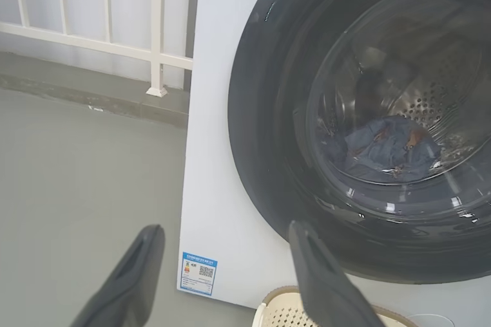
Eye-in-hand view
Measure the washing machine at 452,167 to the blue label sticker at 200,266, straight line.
433 mm
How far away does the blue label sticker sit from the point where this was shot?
558 mm
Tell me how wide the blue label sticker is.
63 mm
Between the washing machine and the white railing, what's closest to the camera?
the washing machine
